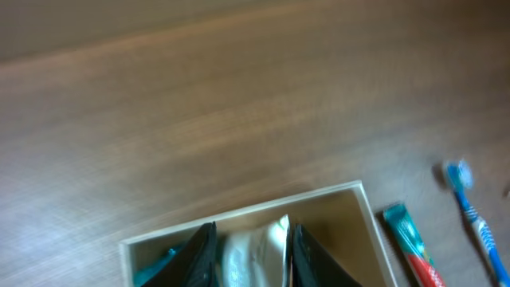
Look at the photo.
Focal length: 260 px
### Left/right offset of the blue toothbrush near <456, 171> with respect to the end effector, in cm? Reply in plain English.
Seen from the wrist camera, the blue toothbrush near <456, 171> is offset from the fingertips by 24.1 cm to the right.

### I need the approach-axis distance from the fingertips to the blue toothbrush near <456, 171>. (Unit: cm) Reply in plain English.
Projected onto the approach axis, the distance from the fingertips to the blue toothbrush near <456, 171> comes to 19.1 cm.

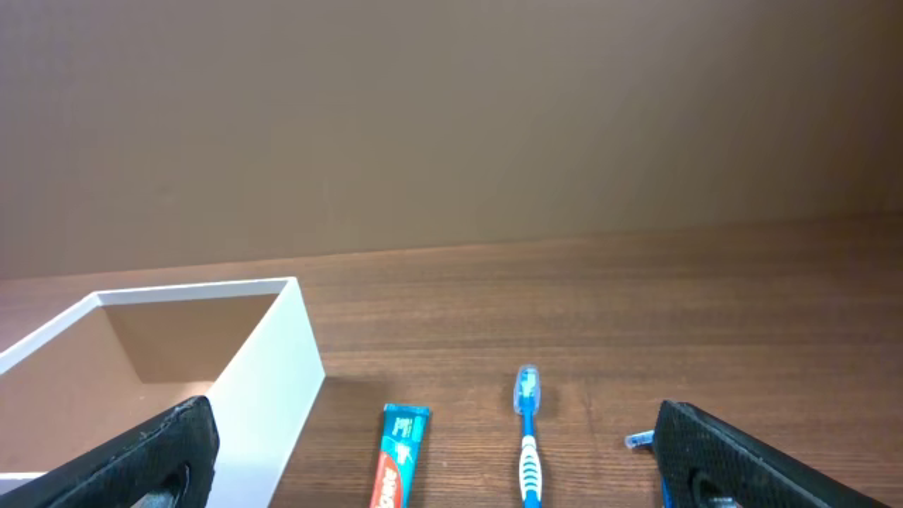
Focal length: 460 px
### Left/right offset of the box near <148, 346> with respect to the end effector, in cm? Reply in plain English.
Seen from the wrist camera, the box near <148, 346> is offset from the fingertips by 26.4 cm to the left.

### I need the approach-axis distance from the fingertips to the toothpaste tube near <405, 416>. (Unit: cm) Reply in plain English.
Projected onto the approach axis, the distance from the fingertips to the toothpaste tube near <405, 416> comes to 18.5 cm.

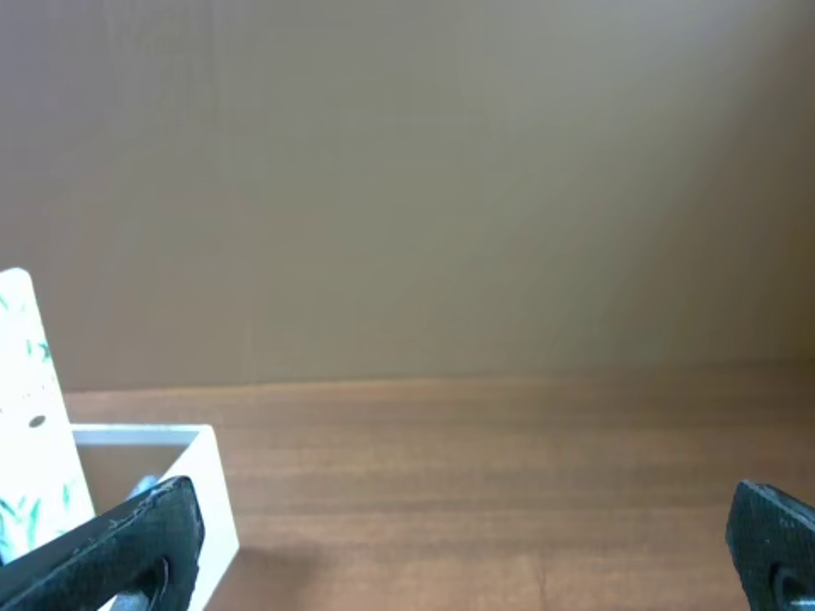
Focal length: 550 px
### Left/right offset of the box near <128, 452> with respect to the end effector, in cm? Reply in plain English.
Seen from the wrist camera, the box near <128, 452> is offset from the fingertips by 23.3 cm to the left.

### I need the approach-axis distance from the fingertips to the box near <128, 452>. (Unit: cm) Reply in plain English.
Projected onto the approach axis, the distance from the fingertips to the box near <128, 452> comes to 21.4 cm.

